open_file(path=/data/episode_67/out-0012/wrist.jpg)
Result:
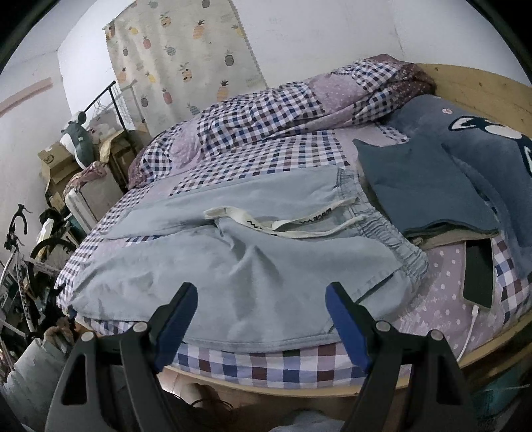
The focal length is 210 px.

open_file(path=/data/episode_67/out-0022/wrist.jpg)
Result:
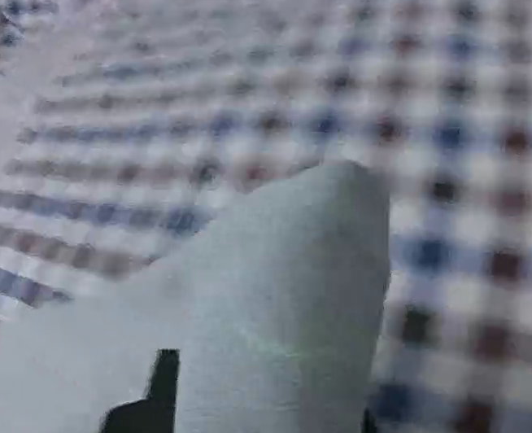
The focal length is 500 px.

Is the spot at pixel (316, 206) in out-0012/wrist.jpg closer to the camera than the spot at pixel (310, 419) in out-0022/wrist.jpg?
No.
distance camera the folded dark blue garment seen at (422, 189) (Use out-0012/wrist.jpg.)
32.2 cm.
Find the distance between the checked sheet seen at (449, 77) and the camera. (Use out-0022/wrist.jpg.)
38.0 cm.
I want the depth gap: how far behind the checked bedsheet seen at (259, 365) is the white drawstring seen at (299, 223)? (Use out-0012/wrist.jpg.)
11.3 cm.
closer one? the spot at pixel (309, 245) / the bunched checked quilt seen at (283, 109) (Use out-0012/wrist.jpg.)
The spot at pixel (309, 245).
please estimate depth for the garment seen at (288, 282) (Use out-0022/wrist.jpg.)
8.7 cm.
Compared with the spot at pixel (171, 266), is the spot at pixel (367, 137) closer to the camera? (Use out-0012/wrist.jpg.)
No.
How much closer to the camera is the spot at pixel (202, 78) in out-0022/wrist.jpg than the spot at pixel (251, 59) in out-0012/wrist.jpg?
55.2 cm.
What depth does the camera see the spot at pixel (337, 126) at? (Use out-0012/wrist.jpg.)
86.0 cm.
